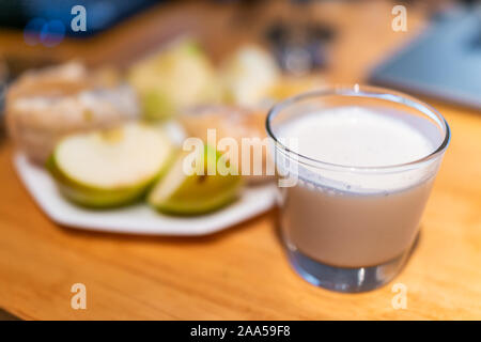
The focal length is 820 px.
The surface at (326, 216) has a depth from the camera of 37 cm.
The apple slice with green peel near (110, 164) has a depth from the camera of 43 cm.
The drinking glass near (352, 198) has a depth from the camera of 35 cm.
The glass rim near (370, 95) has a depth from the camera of 40 cm.
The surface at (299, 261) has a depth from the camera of 39 cm.
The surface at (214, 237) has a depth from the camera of 42 cm.
